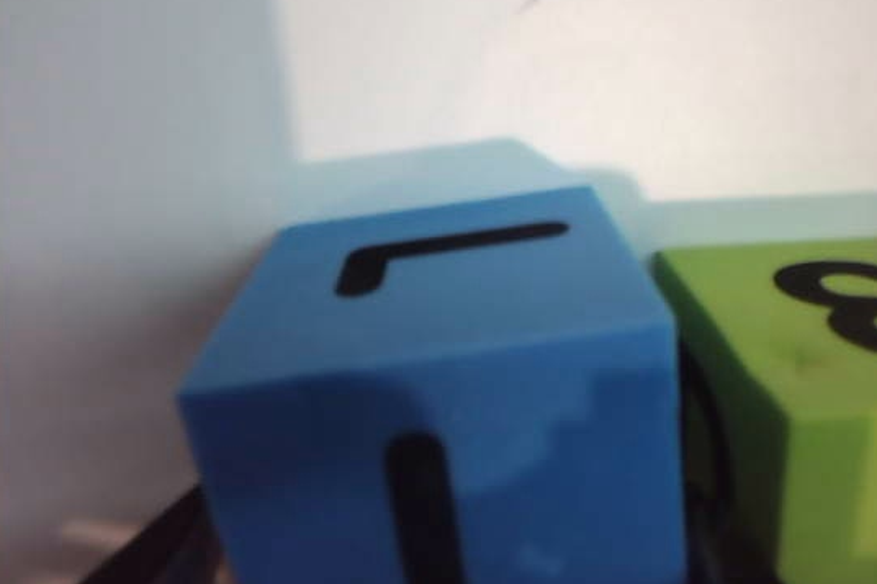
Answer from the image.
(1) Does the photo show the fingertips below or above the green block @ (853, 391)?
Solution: Below
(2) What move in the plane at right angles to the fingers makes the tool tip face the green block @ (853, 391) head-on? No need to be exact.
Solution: Right: 0.05 m and up: 0.02 m
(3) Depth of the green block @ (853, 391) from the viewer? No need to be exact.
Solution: 0.08 m
